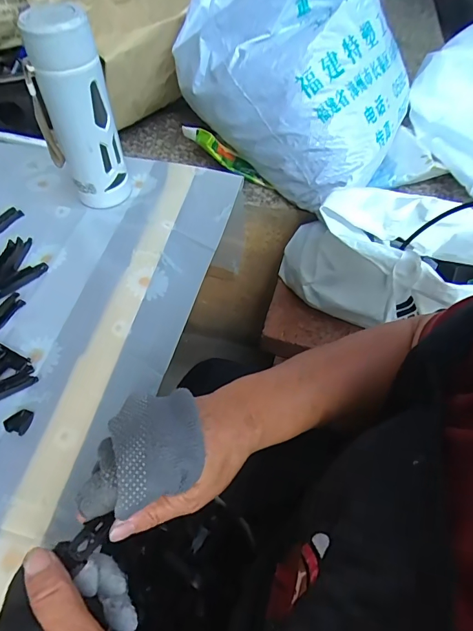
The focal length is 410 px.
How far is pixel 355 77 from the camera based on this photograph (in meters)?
0.581

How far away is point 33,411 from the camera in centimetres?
38.2

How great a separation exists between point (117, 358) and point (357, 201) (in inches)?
13.01

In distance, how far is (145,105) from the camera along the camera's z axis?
2.535 feet

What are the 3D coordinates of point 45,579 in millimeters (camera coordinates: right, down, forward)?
(-106, 147, 226)

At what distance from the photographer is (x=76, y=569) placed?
23.8 cm

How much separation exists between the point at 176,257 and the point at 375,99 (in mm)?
375

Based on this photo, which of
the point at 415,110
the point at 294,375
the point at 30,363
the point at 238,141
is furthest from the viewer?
the point at 415,110

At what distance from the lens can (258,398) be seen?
0.309 m

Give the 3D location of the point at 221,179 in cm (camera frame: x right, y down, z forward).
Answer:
(-2.1, -19.3, 58.9)

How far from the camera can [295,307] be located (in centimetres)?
64.3

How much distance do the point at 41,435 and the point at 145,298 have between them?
6.87 inches

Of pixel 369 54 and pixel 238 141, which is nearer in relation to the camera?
pixel 369 54

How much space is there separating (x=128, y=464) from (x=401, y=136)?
70.1 centimetres

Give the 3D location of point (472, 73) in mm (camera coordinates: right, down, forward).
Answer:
(408, -419, 728)

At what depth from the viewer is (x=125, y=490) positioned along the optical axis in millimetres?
242

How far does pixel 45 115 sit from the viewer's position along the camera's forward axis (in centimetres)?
47.2

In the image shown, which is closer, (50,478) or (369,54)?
(50,478)

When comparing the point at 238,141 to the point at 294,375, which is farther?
the point at 238,141

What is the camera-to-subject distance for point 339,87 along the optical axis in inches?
23.00

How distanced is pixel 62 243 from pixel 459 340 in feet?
1.461

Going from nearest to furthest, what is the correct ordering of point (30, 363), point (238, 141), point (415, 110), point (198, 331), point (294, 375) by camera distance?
1. point (294, 375)
2. point (30, 363)
3. point (238, 141)
4. point (415, 110)
5. point (198, 331)

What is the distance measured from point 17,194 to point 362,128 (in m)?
0.496
